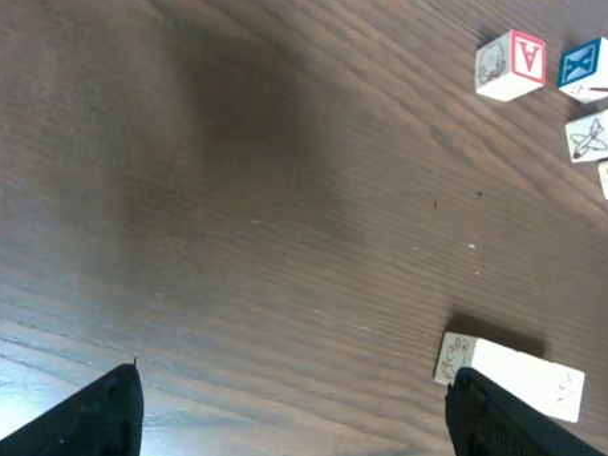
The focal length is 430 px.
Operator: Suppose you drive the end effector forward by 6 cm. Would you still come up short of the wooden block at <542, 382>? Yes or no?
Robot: yes
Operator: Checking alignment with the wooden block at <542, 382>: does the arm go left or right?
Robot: In this image, the wooden block at <542, 382> sits on the gripper's right.
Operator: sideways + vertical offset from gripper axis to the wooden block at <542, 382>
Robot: Aligning the claw with the wooden block at <542, 382> in the gripper's own frame takes 14.5 cm right and 11.5 cm down.
